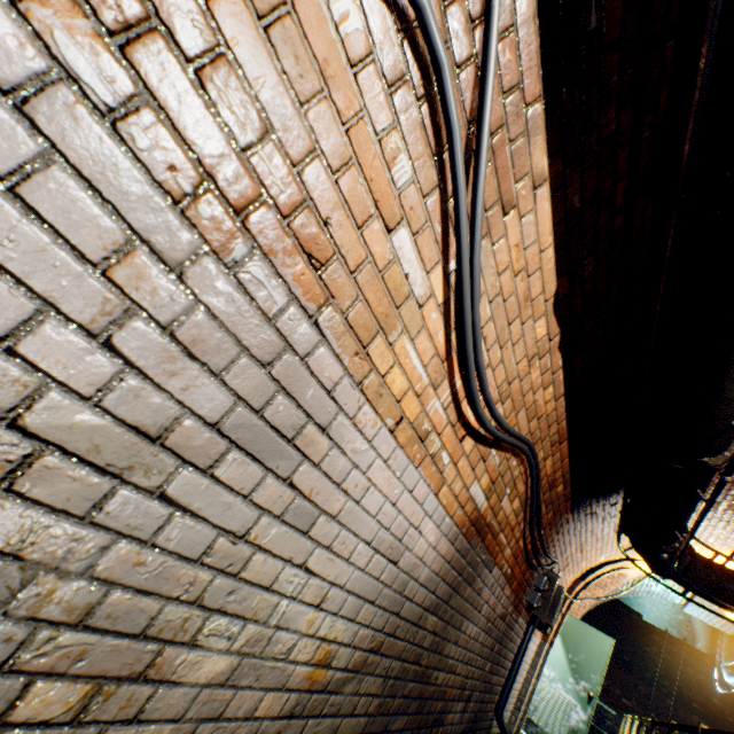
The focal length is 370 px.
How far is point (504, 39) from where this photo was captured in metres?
1.15

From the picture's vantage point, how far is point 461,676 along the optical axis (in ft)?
9.84

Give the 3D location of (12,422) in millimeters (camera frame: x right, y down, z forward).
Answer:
(-588, 92, 608)

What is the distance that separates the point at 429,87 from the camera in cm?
106

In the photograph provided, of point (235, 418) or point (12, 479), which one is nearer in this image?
point (12, 479)

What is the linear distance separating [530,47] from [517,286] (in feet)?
2.86

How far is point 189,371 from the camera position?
80 cm

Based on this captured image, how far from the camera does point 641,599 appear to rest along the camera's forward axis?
22625 millimetres

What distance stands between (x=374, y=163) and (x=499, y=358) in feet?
3.98

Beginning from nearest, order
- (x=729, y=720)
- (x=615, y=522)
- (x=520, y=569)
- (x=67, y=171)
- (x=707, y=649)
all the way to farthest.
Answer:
1. (x=67, y=171)
2. (x=520, y=569)
3. (x=615, y=522)
4. (x=729, y=720)
5. (x=707, y=649)

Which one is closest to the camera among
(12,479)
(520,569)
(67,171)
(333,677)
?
(67,171)

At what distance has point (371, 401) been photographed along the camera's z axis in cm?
128

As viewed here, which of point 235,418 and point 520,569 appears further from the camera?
point 520,569

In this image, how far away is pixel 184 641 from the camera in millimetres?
955

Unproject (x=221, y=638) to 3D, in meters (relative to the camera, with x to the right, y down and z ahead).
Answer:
(-0.41, 0.77, 1.04)

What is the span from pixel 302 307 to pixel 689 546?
5.53 meters

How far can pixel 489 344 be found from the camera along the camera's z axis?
5.80 ft

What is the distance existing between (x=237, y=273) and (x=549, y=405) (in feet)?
7.78

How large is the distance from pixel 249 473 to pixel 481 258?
3.88ft

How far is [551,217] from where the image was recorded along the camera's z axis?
1648 mm

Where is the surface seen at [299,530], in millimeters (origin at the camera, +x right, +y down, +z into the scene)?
(-215, 524, 1177)

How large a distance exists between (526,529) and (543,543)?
0.45 meters

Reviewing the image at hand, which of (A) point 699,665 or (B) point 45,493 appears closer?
(B) point 45,493
